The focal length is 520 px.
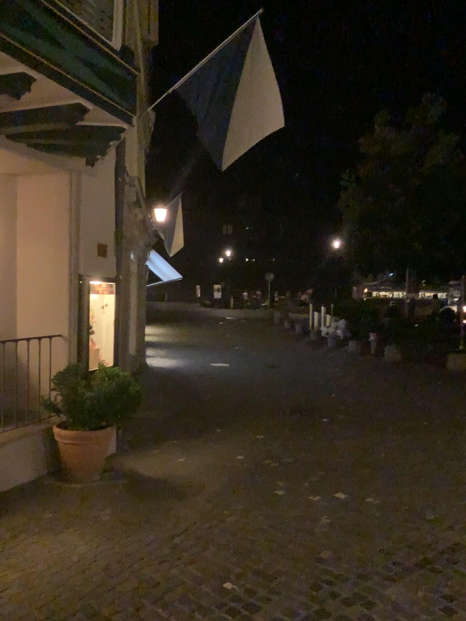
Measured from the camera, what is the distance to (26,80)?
337 centimetres

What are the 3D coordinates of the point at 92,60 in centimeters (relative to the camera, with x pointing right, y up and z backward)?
(-101, 176, -373)

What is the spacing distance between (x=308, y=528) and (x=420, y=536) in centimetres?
80

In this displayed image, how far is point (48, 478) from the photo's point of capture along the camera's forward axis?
4.67 m

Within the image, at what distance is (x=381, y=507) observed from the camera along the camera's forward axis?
4.22m

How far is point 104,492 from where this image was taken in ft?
14.4

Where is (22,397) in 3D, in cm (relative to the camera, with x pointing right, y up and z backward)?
(-193, -87, -475)

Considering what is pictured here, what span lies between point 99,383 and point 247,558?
210cm

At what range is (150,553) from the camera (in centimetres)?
334

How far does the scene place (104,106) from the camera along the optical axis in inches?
157

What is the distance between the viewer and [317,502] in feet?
14.1

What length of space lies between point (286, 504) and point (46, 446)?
2289 mm

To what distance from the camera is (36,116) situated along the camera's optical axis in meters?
3.76

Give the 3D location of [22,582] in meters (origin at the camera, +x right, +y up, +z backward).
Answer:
(-1.20, -1.60, -2.95)

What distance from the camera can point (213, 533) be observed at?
12.0ft
